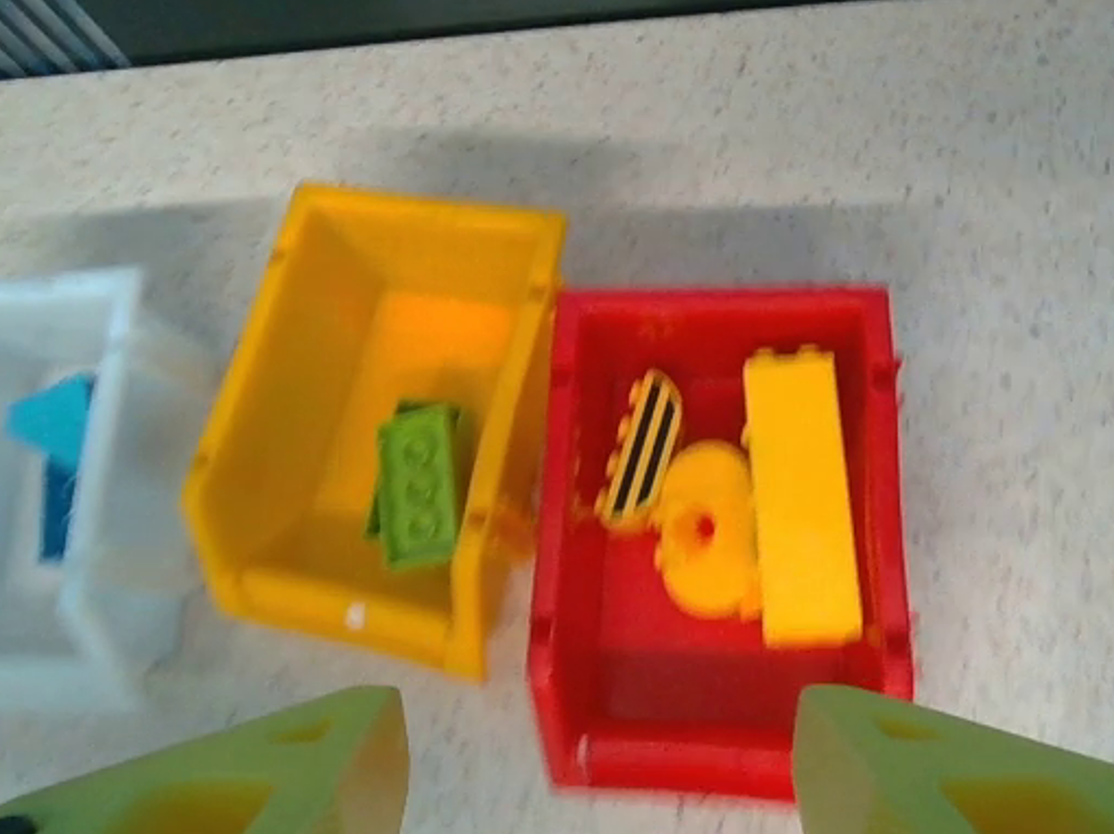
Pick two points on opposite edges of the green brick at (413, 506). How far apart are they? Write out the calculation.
Physical span ≈ 6.9 cm
Edge pixels: (413, 404), (413, 568)
Span in pixels = 568 - 404 = 164 px
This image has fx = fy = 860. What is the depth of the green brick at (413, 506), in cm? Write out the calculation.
Depth = focal length · physical span / span in pixels = 860 · 6.9 / 164 = 36.2 cm
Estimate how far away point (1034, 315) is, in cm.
36.7
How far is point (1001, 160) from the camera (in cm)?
39.2
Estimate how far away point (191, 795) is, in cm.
7.0
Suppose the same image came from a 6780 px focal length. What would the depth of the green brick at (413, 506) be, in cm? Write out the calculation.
Depth = focal length · physical span / span in pixels = 6780 · 6.9 / 164 = 285.3 cm
